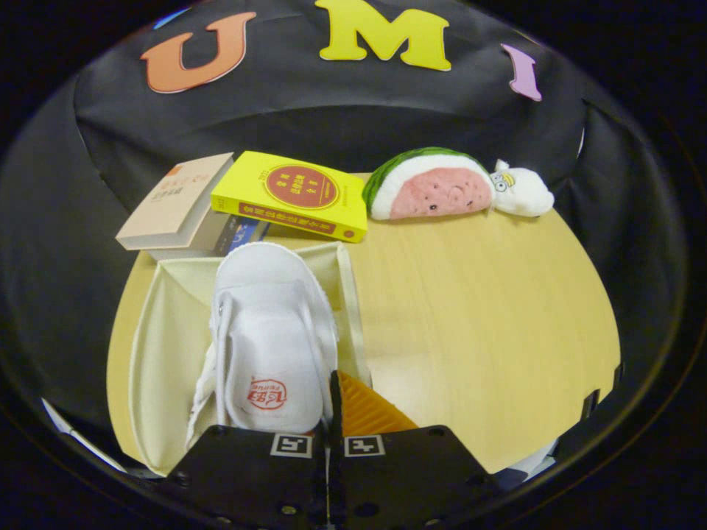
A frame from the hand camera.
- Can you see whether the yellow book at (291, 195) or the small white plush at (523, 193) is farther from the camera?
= small white plush
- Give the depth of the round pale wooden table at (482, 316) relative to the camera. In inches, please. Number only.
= 13
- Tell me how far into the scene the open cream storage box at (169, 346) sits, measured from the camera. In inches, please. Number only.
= 7
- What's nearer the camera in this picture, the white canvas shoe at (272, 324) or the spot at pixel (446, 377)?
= white canvas shoe at (272, 324)
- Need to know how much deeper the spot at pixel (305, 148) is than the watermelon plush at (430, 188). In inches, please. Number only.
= 7
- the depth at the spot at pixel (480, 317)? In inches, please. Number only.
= 13
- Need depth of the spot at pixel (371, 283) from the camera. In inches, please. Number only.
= 14
